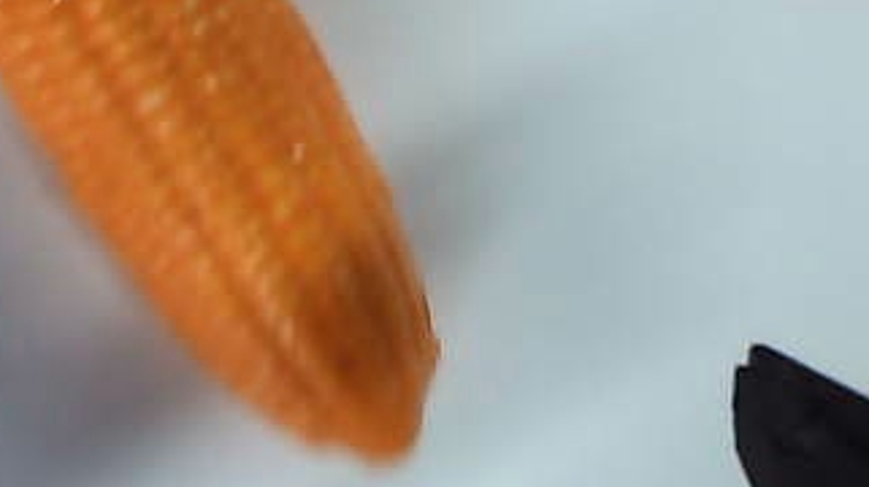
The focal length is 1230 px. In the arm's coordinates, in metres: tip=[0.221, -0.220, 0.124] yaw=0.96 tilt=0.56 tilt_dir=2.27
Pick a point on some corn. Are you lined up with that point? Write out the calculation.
Corn: at (166, 87)
Spot straight below the gripper: (264, 386)
Error right in the image ≈ -0.017 m
Error up in the image ≈ 0.045 m
Image right, in the arm's axes = (cos(yaw), sin(yaw)) = (cos(0.96), sin(0.96)) = (0.574, 0.819)
Image up, in the arm's axes = (-sin(yaw), cos(yaw)) = (-0.819, 0.574)
Move = error right × image right + error up × image up = -0.017 × (0.574, 0.819) + 0.045 × (-0.819, 0.574) = (-0.047, 0.012) m
Target = tip + move = (0.221, -0.220) + (-0.047, 0.012) = (0.174, -0.208) m
Length of the move = √((-0.047)² + 0.012²) = 0.049 m
Lined up (within 0.02 m)? 0.049 ≥ 0.02, so no
